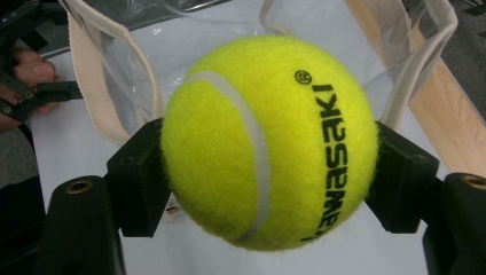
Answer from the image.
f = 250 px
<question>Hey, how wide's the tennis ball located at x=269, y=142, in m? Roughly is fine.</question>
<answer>0.06 metres</answer>
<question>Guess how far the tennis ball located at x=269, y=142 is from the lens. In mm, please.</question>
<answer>60 millimetres</answer>
